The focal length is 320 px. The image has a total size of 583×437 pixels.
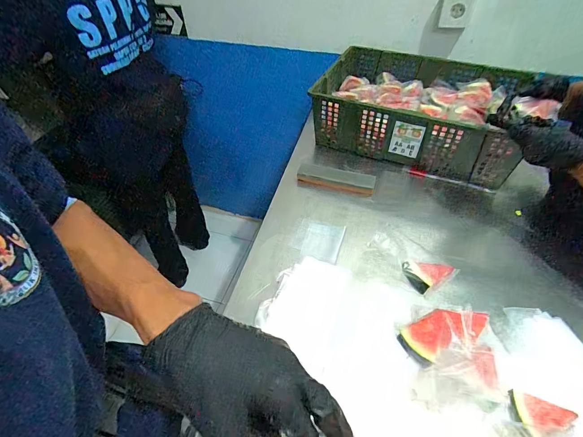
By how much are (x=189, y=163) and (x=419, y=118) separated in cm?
104.9

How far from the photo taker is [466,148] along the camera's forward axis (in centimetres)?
77.5

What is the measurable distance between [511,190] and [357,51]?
643 millimetres

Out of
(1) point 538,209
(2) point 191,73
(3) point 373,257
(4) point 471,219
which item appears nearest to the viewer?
(3) point 373,257

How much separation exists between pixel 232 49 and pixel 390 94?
59.1 centimetres

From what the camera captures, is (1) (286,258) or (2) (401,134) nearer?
(1) (286,258)

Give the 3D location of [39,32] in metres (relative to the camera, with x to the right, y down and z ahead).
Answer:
(-0.678, -0.502, 0.855)

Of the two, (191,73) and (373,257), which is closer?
(373,257)

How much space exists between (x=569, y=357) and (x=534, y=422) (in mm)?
152

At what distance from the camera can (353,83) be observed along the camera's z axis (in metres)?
1.033

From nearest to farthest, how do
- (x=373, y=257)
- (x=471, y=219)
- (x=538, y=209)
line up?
(x=373, y=257), (x=538, y=209), (x=471, y=219)

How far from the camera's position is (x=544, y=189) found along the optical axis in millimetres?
719

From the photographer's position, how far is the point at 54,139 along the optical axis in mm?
1034

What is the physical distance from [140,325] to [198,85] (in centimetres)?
119.8

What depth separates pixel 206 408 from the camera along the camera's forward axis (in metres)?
0.222

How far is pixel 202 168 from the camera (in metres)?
1.409

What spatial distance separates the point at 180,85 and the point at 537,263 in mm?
1290

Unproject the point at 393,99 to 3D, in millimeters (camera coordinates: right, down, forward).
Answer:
(306, -359, 955)

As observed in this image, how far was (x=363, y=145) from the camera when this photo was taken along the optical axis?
922 mm

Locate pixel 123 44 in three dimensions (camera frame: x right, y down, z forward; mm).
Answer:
(-502, -518, 949)

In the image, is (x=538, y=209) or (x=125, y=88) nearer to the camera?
(x=538, y=209)

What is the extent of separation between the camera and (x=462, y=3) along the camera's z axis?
85.4cm

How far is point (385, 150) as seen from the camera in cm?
89.9
